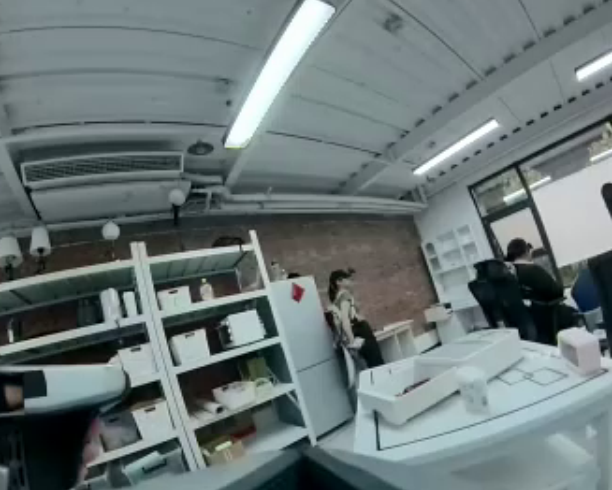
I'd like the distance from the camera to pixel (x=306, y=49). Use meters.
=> ~1.538 meters
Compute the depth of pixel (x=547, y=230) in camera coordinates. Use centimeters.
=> ~363.3 centimeters
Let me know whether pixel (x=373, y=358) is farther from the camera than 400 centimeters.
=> nope
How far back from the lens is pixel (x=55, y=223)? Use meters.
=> ~2.104 meters
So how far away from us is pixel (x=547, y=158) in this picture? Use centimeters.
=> ~355.1 centimeters
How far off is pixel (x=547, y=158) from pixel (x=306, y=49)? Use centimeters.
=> ~410.6 centimeters
